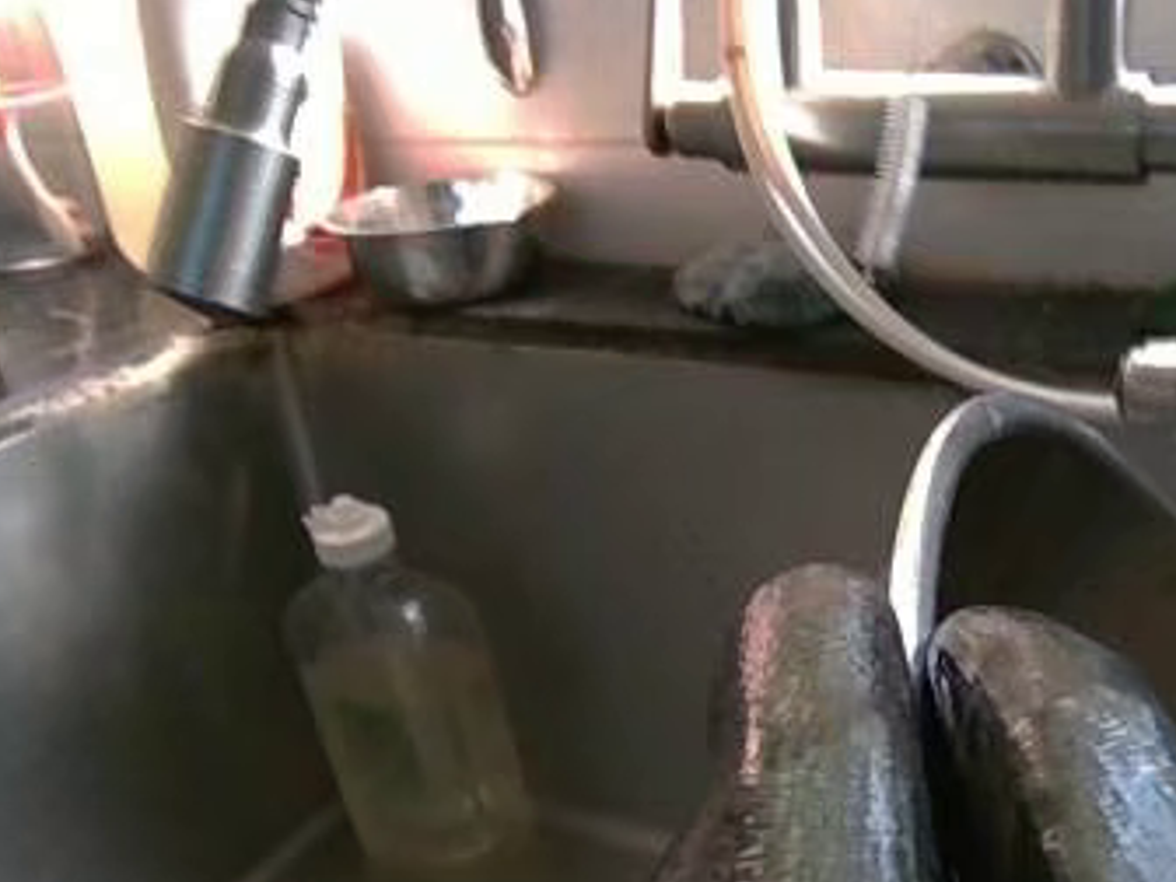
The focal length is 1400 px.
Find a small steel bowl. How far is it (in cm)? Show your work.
Position in the image: (432, 243)
Edges: (352, 254), (532, 232)
Span in the image = √((532 − 352)² + (254 − 232)²) = 181 px
Physical span ≈ 6.8 cm
Distance = focal length × physical span / span in the image = 1400 × 6.8 / 181 = 52.6 cm
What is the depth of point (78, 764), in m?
0.496
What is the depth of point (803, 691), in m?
0.078
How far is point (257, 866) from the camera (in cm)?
57.6
